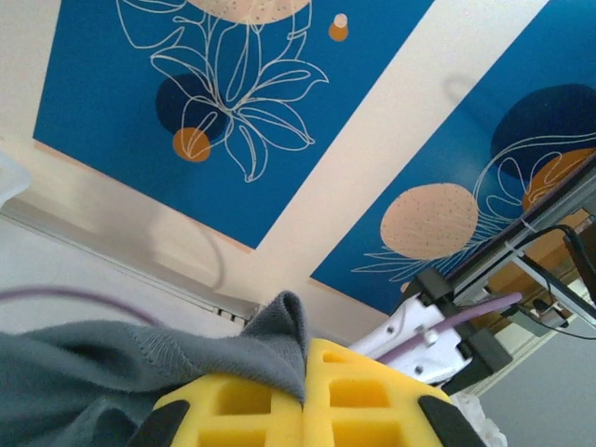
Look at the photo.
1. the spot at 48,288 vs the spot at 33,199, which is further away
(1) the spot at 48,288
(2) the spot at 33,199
(2) the spot at 33,199
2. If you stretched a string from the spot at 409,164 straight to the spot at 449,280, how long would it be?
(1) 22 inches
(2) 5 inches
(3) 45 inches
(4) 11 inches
(4) 11 inches
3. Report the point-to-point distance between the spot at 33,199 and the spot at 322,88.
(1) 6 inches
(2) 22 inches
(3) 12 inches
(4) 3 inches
(2) 22 inches
